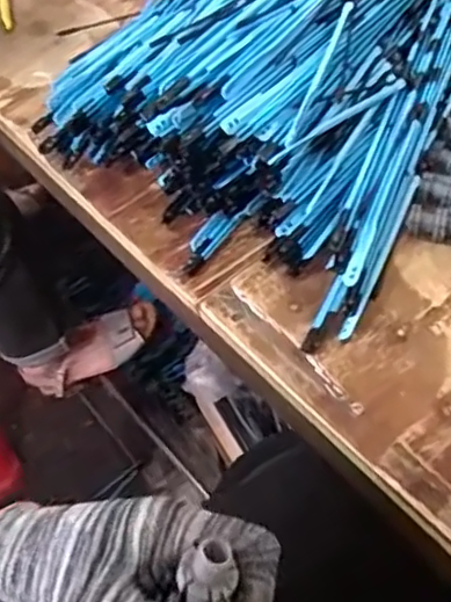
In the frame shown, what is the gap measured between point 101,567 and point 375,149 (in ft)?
1.177

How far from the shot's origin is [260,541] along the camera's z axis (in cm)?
30.6

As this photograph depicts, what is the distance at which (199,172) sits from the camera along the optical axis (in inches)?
20.88

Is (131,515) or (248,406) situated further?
(248,406)

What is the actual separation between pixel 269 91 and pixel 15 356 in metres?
0.693

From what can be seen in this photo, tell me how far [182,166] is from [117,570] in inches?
12.20

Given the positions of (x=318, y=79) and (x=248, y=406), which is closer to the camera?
(x=318, y=79)

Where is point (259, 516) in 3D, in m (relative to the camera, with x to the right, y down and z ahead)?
(0.025, 0.163, 0.564)

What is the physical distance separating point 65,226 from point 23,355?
444 millimetres

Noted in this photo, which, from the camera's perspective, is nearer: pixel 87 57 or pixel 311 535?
pixel 311 535

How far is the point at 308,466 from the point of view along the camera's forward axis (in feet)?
1.805

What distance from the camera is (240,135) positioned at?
495 millimetres

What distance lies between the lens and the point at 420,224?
0.519m

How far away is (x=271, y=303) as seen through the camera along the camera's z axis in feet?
1.687

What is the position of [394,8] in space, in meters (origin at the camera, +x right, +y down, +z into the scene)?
(0.140, -0.243, 0.583)

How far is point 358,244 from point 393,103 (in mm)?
125

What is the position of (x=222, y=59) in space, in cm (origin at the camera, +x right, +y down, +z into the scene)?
(-0.3, -17.7, 51.4)

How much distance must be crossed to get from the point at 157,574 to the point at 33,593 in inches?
2.09

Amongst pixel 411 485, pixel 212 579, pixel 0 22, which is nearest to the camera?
pixel 212 579

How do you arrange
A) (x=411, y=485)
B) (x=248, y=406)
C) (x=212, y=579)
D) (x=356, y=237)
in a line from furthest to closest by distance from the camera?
(x=248, y=406), (x=356, y=237), (x=411, y=485), (x=212, y=579)

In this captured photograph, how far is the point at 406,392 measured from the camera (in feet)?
1.525

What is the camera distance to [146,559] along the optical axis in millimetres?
303

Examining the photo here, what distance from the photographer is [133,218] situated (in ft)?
1.895
